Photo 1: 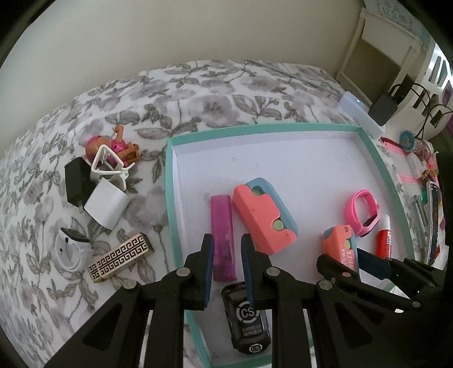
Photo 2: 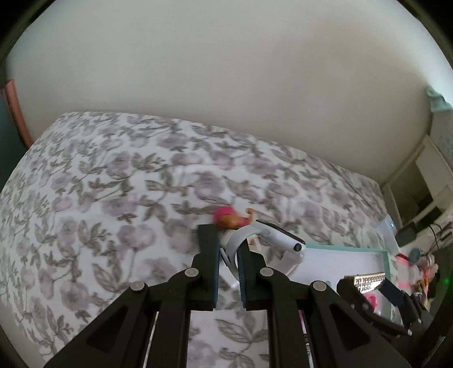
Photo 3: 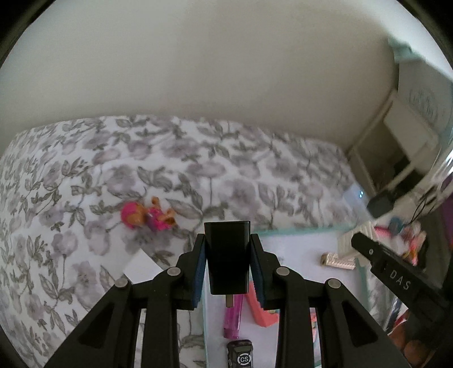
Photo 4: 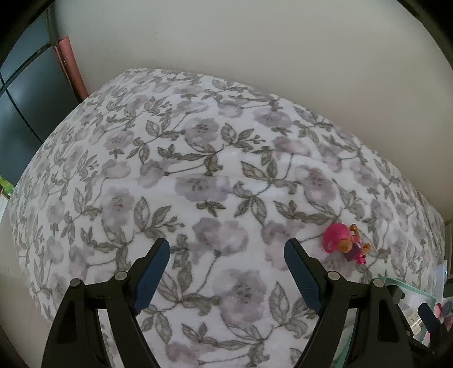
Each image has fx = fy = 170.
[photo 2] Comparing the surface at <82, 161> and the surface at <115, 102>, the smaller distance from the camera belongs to the surface at <82, 161>.
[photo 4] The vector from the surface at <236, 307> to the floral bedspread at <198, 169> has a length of 7.4 inches.
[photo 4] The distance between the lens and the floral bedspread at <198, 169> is 9.8 inches.
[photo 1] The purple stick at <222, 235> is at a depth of 5.9 inches.
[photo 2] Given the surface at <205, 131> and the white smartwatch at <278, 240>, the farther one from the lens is the surface at <205, 131>.
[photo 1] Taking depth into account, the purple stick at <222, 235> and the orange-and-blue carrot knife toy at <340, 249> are 4.4 inches apart.
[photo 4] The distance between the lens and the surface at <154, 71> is 16.6 inches.
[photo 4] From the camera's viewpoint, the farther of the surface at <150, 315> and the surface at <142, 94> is the surface at <142, 94>.
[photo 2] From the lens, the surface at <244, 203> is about 12.3 inches away.
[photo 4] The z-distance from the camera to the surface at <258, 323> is 6.2 inches.
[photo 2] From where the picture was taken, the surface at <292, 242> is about 4.3 inches away.
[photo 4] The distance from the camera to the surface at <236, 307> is 6.6 inches.
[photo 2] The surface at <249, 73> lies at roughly 13.4 inches from the camera.
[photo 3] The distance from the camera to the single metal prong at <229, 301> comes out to 4.5 inches.
